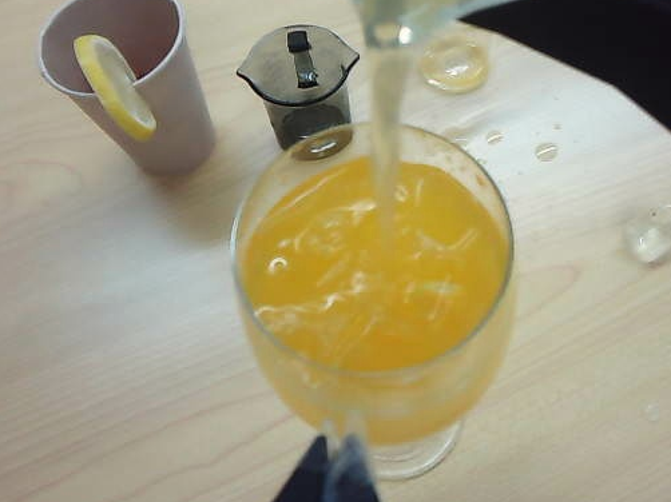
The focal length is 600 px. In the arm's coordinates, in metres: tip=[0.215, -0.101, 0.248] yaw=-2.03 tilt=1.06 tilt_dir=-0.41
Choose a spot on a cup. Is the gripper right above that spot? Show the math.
Cup: at (142, 20)
Spot straight below the gripper: below the picture
Offset right in the picture ≈ -0.145 m
Offset up in the picture ≈ 0.254 m
Picture right, in the arm's axes = (cos(yaw), sin(yaw)) = (cos(-2.03), sin(-2.03)) = (-0.443, -0.896)
Picture up, in the arm's axes = (-sin(yaw), cos(yaw)) = (0.896, -0.443)
Move = offset right × picture right + offset up × picture up = -0.145 × (-0.443, -0.896) + 0.254 × (0.896, -0.443) = (0.292, 0.017) m
Goal = tip + move = (0.215, -0.101) + (0.292, 0.017) = (0.507, -0.084) m
Distance to move = √(0.292² + 0.017²) = 0.292 m
Lined up (within 0.02 m)? 0.292 ≥ 0.02, so no
